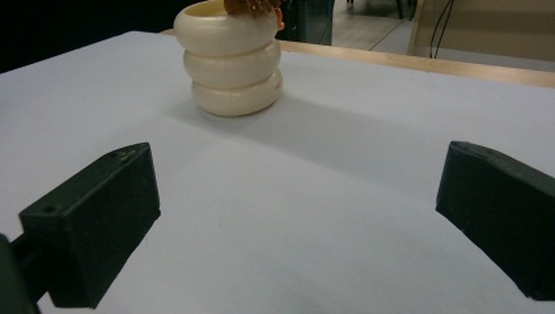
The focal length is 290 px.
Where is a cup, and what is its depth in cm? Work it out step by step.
Pixel: (229, 58)
Opposite edges: (183, 58), (279, 58)
Size in pixels = 279 - 183 = 96 px
Actual size ≈ 9.6 cm
Distance = focal length × actual size / size in pixels = 290 × 9.6 / 96 = 29.0 cm
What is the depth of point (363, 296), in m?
0.152
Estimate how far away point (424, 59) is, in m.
0.439
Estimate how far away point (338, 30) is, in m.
2.912
